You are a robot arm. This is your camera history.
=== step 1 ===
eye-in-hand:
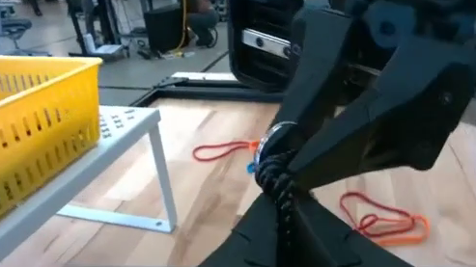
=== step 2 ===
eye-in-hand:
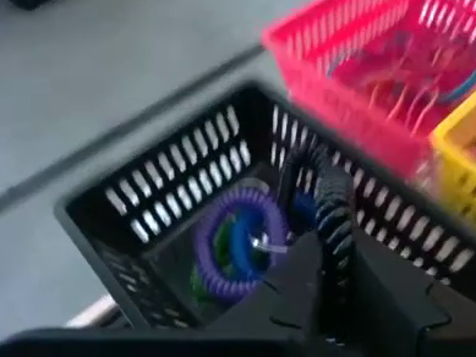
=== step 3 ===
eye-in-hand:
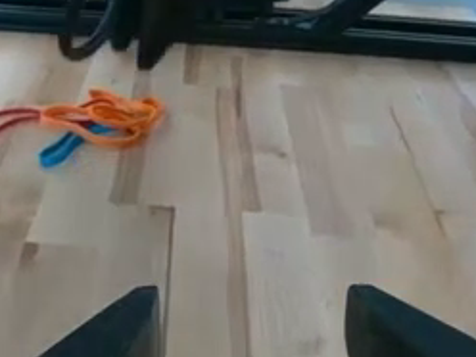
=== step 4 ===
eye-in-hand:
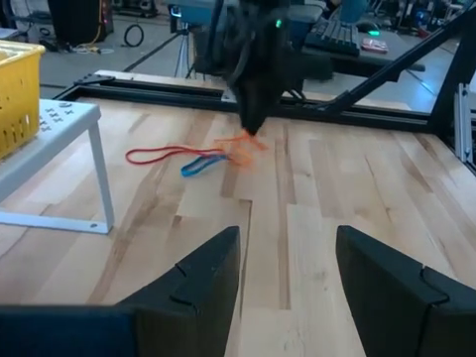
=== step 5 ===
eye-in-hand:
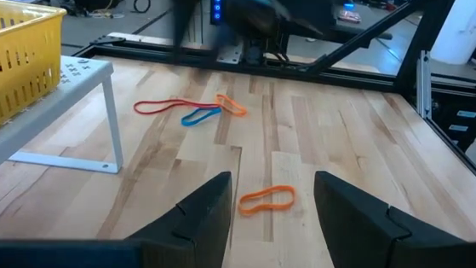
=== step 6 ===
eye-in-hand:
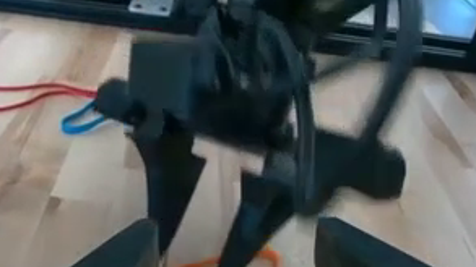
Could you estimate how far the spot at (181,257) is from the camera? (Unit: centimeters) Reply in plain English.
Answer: In this image, the depth of the spot at (181,257) is roughly 33.5 cm.
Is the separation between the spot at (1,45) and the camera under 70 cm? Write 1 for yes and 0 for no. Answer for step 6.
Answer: 1
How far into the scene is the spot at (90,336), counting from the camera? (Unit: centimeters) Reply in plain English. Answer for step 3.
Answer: Looking through the camera, the spot at (90,336) is about 8.1 cm away.
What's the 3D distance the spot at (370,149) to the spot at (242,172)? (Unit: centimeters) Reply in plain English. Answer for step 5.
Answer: A straight line from the spot at (370,149) to the spot at (242,172) would be 22.2 cm long.
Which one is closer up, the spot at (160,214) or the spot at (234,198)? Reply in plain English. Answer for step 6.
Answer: From the camera's viewpoint, the closer of the spot at (160,214) and the spot at (234,198) is the spot at (160,214).
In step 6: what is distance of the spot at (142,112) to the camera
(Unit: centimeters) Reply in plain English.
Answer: The distance between the camera and the spot at (142,112) comes out to 31.8 cm.
